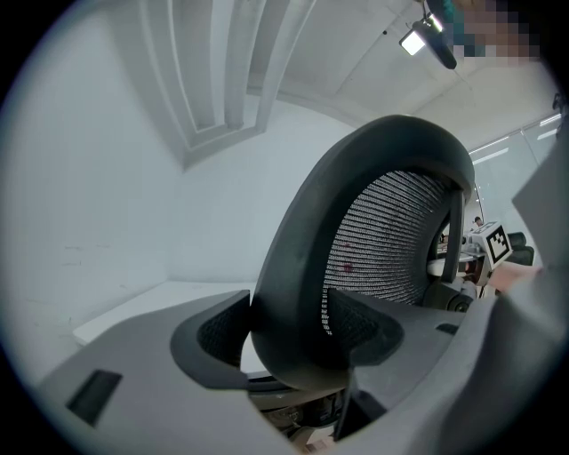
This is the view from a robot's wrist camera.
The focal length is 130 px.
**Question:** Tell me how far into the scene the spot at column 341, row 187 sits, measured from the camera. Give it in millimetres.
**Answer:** about 100 mm

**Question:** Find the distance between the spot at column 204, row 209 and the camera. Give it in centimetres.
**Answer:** about 74.7 cm

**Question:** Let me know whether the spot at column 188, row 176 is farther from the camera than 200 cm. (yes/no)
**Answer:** no

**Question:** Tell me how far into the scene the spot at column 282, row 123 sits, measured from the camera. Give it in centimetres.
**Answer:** about 103.6 cm

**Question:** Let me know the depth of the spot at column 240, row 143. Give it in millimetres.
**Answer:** about 888 mm

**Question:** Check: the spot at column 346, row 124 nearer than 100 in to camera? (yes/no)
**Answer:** yes

